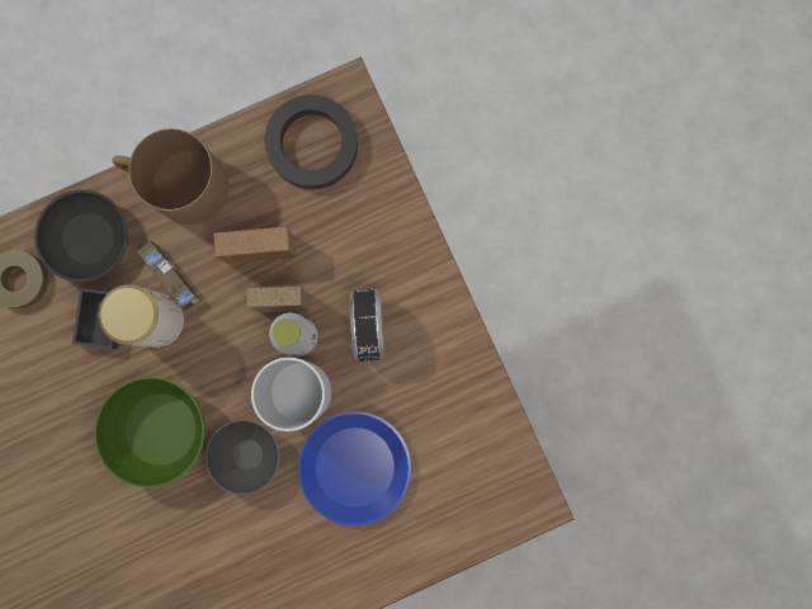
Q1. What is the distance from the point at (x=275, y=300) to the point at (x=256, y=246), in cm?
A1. 7 centimetres

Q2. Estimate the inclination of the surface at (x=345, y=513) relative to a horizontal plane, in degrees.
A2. 31 deg

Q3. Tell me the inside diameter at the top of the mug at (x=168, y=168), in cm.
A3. 9 centimetres

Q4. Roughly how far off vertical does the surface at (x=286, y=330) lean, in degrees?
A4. 90 deg

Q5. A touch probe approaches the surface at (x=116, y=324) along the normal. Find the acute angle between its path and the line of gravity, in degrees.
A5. 0 deg

